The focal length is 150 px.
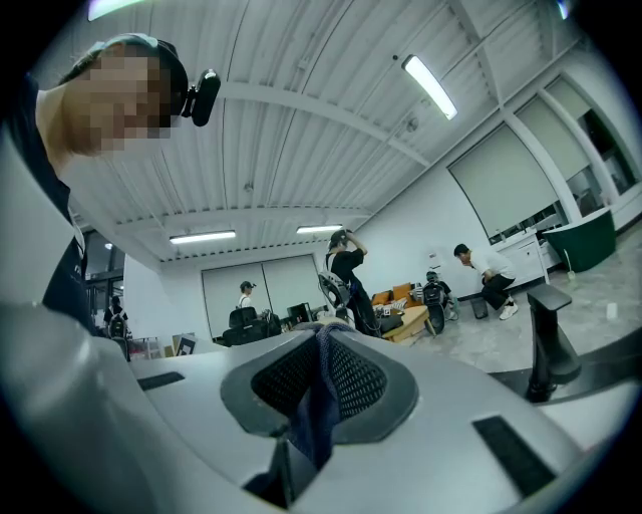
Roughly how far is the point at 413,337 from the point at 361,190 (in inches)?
116.44

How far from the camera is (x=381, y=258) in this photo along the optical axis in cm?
393.1

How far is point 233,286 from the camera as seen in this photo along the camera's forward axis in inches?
151.35

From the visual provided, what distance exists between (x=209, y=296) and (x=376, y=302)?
4.414 metres

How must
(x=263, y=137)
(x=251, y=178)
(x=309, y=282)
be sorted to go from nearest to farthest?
(x=263, y=137) < (x=251, y=178) < (x=309, y=282)

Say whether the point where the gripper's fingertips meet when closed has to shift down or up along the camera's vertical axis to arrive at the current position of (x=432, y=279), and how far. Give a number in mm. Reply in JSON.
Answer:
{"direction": "down", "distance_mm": 340}

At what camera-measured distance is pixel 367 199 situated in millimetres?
3482

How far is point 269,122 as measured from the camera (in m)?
1.294

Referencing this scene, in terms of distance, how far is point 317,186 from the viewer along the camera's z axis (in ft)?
8.503

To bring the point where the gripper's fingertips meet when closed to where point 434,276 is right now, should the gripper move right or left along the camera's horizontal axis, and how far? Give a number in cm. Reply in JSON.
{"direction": "right", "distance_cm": 195.2}

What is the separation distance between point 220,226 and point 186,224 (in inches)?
27.95

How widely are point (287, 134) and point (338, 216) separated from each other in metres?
2.230

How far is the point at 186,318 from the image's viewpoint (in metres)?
2.943

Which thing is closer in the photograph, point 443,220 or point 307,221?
point 443,220

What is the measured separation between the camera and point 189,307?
3073 millimetres

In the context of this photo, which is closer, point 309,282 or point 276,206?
point 276,206

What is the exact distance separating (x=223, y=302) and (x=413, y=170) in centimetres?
563.4

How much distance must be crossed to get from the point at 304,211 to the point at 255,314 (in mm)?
2205

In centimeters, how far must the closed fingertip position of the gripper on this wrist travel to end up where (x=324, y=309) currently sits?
485.0

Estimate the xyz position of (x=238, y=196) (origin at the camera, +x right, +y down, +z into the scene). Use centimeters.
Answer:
(-136.0, -97.8, 218.2)

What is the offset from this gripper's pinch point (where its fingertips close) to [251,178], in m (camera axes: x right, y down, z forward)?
(-1.028, -1.198, 1.847)

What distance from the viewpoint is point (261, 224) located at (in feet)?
10.431

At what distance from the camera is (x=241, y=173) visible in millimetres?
1804

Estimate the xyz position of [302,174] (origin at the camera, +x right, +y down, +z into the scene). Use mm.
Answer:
(-312, -1301, 2211)

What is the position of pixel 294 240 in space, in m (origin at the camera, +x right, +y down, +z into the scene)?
(-0.850, -0.494, 4.574)

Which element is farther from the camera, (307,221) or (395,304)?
(307,221)

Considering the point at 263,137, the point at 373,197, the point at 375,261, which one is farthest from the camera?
the point at 375,261
